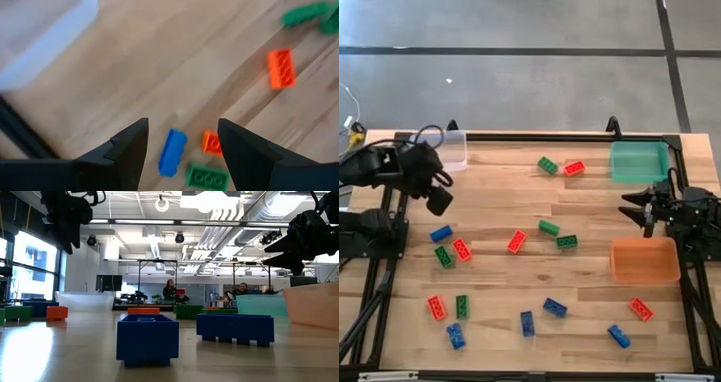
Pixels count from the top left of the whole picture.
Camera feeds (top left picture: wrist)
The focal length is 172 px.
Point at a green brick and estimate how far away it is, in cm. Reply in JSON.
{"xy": [206, 177], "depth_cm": 27.2}
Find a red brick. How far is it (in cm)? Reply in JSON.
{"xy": [211, 143], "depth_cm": 27.1}
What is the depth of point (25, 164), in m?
0.035
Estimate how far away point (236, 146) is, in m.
0.083
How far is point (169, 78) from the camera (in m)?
0.284
